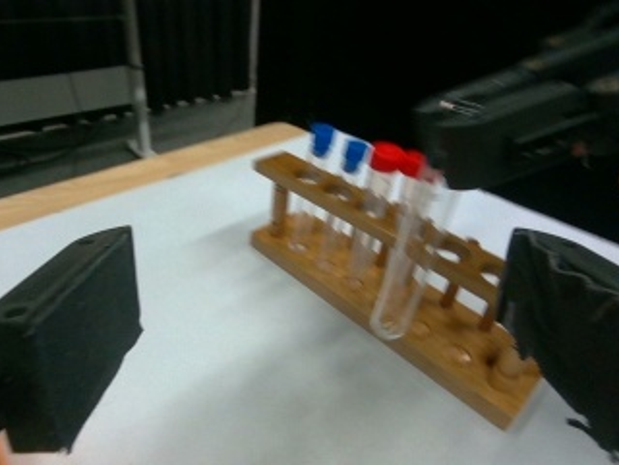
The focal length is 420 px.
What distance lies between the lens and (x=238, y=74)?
2606 mm

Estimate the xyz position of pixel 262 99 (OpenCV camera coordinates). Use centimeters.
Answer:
(-18.3, -50.5, 159.4)

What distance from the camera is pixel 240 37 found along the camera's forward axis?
2487mm

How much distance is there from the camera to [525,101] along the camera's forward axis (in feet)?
0.43

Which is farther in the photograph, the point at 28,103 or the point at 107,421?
the point at 28,103

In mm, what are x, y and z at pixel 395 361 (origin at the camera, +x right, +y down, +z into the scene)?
(59, 89, 295)

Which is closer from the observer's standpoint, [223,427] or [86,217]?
[223,427]

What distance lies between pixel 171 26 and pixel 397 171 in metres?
2.27

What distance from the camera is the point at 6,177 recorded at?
159.3 centimetres

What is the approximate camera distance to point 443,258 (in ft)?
0.83

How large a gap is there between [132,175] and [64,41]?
1.61 m

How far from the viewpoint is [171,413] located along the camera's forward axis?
24.1 centimetres

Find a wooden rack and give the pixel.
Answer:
(411, 340)

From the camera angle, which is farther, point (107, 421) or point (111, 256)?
point (107, 421)

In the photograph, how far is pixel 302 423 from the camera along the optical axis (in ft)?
0.81

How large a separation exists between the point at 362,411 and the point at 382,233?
0.363 ft

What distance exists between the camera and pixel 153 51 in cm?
211.8

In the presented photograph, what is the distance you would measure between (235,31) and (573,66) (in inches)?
102.15
